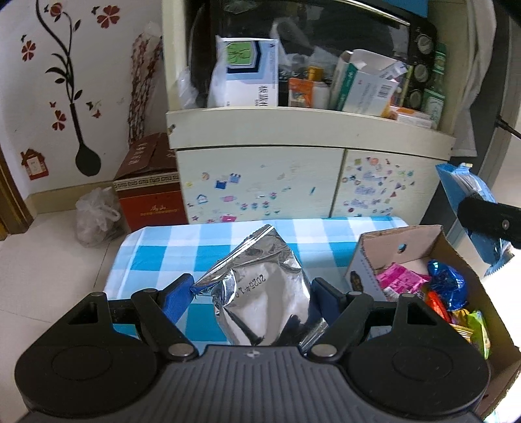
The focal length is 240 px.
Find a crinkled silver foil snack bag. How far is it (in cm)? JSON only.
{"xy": [260, 293], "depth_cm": 12.7}
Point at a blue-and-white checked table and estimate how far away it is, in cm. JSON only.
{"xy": [182, 251], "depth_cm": 37.8}
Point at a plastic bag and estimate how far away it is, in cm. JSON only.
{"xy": [98, 218], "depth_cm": 64.7}
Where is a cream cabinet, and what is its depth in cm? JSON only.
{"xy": [293, 182], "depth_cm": 38.7}
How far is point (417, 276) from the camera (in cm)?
27.3
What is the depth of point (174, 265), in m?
0.355
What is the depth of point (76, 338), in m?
0.056
